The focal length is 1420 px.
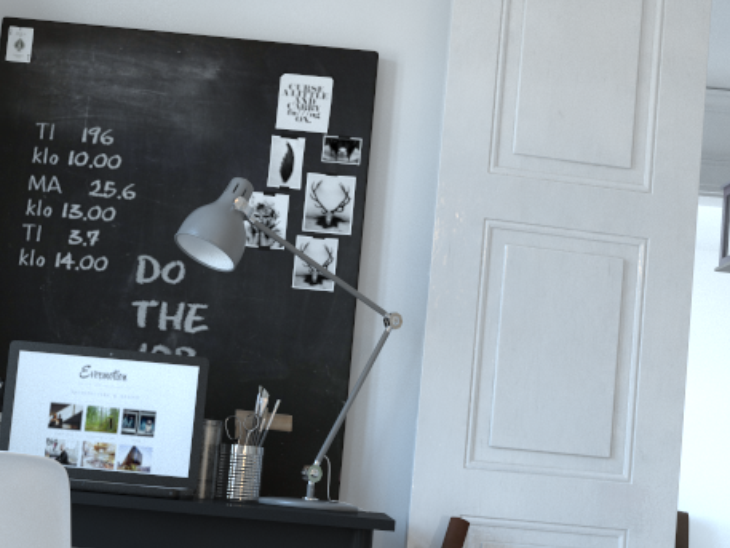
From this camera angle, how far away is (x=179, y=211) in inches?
139

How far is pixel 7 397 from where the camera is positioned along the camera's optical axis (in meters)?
3.13

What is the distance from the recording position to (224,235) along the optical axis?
304 centimetres

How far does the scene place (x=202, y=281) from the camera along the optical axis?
351 cm

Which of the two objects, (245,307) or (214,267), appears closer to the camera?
(214,267)

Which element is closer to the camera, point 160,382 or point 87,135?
point 160,382

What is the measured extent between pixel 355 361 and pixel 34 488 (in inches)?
54.5

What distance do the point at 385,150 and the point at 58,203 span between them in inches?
32.7

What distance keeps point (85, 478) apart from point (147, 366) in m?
0.28

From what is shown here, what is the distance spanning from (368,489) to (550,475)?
0.45 m

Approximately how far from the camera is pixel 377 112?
364 cm

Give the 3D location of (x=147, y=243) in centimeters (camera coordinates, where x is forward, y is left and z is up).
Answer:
(352, 54, 7)

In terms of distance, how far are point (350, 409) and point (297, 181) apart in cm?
59

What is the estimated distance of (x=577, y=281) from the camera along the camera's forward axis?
3.47 metres

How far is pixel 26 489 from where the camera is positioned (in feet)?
7.40

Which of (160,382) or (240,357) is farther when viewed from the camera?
(240,357)

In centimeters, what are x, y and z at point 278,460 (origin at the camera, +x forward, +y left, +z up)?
(345, 21, -46)

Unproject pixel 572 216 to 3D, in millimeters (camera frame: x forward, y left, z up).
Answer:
(3483, -509, 140)

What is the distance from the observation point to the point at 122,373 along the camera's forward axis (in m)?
3.15

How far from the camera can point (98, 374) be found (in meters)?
3.15

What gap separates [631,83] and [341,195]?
776 mm
